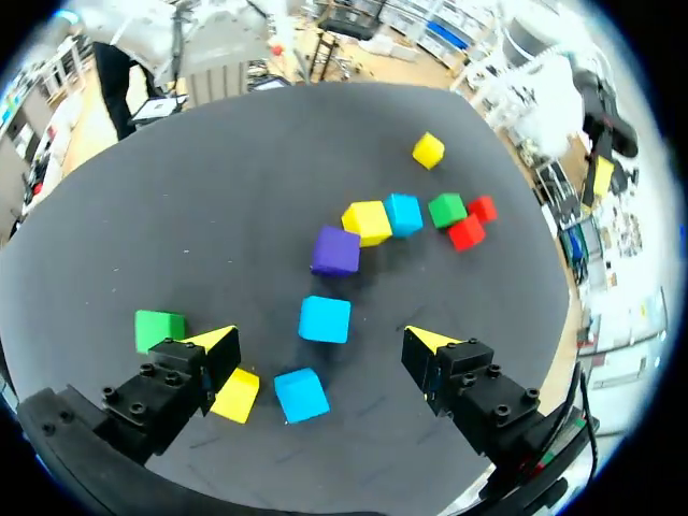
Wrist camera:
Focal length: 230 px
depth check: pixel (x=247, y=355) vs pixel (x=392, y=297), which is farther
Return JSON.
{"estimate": "pixel (x=392, y=297)"}
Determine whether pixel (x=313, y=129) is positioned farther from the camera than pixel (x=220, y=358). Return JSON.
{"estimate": true}
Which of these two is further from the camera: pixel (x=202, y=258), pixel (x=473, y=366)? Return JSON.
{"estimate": "pixel (x=202, y=258)"}
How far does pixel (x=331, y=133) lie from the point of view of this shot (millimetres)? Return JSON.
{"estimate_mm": 243}
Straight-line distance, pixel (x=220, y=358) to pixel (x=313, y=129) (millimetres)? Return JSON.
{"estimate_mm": 246}
